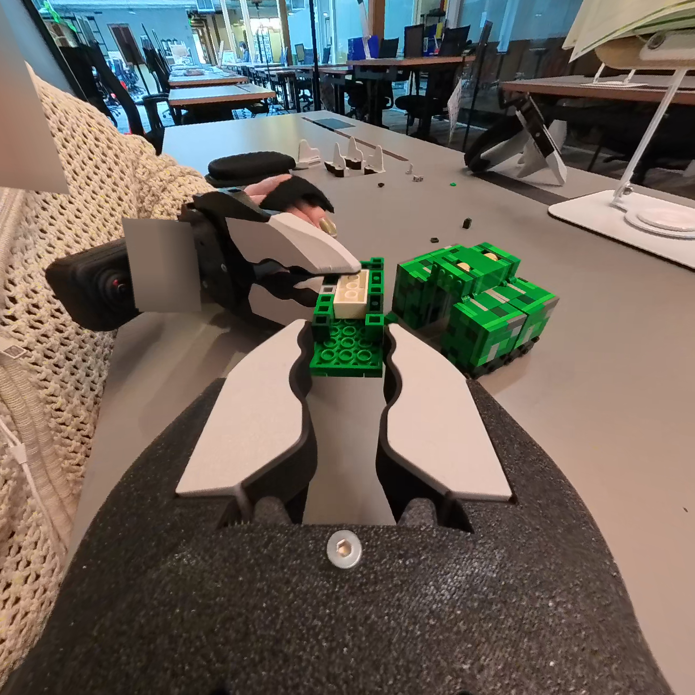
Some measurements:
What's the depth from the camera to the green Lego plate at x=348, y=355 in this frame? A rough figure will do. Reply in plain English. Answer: 0.13 metres.
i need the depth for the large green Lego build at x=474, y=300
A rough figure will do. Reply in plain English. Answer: Approximately 0.20 metres.
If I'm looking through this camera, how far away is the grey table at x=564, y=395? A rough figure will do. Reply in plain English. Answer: 0.20 metres, roughly.
